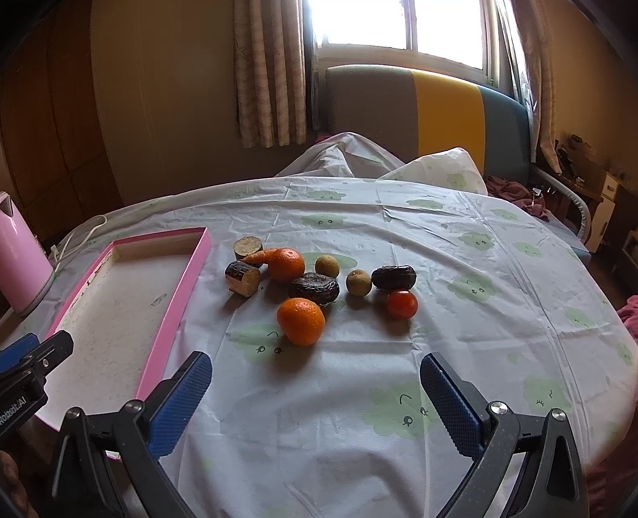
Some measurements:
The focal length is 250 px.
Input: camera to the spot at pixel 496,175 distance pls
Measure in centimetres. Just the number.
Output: 99
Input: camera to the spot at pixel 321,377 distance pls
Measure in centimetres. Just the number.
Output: 17
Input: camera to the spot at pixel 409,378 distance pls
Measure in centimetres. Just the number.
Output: 17
